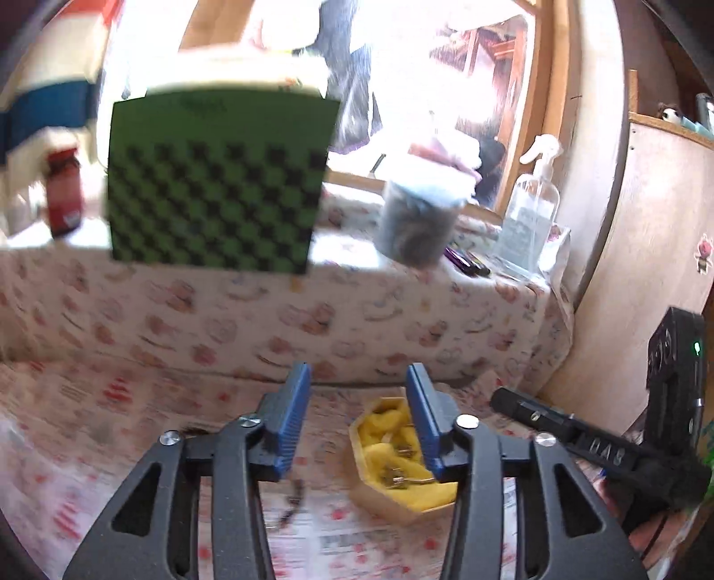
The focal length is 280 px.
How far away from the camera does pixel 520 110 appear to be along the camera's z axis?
0.335 m

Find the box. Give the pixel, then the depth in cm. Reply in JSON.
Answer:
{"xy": [393, 504], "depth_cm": 15.5}

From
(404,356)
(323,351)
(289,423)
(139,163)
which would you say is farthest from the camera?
(404,356)

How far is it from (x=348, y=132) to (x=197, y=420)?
0.570 metres

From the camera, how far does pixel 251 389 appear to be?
26.4 cm

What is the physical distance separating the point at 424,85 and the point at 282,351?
852 mm

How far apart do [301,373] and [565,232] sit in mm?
410

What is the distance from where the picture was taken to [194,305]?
0.718ft

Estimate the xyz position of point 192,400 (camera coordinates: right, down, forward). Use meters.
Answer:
(-0.164, 0.103, 0.227)

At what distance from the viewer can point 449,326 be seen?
0.295 meters

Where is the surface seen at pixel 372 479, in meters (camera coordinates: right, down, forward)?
(0.013, 0.133, 0.170)

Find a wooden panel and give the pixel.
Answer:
(647, 268)

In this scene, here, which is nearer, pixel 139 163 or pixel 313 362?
pixel 139 163

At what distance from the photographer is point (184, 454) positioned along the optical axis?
6.0cm

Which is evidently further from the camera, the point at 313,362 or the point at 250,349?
the point at 313,362

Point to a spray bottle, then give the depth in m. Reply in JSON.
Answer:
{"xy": [529, 210], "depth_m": 0.297}

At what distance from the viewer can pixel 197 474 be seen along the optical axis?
0.204 feet

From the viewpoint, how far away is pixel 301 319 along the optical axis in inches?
9.81

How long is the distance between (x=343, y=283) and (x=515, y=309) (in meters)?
0.226

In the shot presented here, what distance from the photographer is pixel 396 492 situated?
0.171 metres
